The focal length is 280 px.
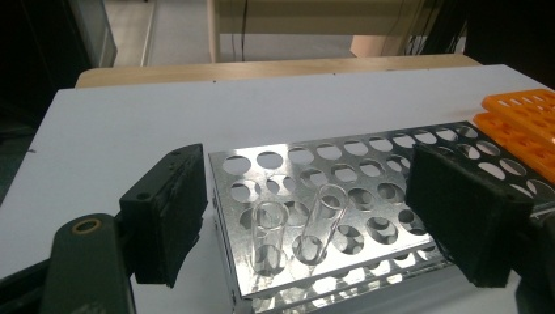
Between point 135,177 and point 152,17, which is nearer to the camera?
point 135,177

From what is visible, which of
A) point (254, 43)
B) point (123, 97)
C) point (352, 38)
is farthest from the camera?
point (352, 38)

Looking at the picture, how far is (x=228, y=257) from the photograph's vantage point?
0.16m

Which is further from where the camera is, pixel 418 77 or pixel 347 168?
pixel 418 77

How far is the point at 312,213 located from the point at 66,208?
209mm

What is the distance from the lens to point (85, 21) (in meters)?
1.28

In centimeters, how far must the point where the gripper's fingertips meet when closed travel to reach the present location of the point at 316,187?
7.1

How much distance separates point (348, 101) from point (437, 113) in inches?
5.16

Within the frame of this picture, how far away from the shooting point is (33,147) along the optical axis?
0.931 ft

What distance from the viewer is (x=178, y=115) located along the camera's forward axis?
13.59 inches

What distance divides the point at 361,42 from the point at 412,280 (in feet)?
6.96

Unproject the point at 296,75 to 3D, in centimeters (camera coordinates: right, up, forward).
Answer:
(3.5, 14.1, 49.1)

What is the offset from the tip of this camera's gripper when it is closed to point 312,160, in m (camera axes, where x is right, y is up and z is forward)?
(0.016, 0.004, 0.097)

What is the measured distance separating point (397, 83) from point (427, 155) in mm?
425

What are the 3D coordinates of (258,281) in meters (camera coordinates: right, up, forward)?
(-0.008, -0.060, 0.136)

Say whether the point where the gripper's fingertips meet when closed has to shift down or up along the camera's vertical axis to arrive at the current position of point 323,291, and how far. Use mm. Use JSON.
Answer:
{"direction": "down", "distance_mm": 72}

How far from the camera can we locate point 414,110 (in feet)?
1.35

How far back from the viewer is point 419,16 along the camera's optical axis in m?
1.60

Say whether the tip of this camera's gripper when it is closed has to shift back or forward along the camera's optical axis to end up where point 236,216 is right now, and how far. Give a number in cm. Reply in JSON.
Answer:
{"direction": "forward", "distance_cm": 4.7}

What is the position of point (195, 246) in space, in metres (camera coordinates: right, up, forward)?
(-0.063, -0.070, 0.221)

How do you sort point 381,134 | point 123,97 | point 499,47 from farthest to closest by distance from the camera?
point 499,47, point 123,97, point 381,134

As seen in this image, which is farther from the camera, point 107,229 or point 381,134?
point 381,134

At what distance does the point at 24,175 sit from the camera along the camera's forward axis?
0.26 metres

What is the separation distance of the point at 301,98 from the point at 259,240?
0.943 feet

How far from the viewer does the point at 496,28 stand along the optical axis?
119.6cm

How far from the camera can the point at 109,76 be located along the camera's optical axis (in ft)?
1.41

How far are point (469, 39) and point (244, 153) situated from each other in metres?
1.59
